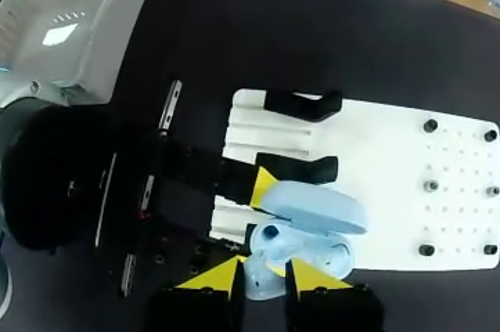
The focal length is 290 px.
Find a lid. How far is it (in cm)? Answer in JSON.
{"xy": [313, 208], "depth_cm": 12.0}
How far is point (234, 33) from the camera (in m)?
0.315
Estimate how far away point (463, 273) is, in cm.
23.1
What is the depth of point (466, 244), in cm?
23.5
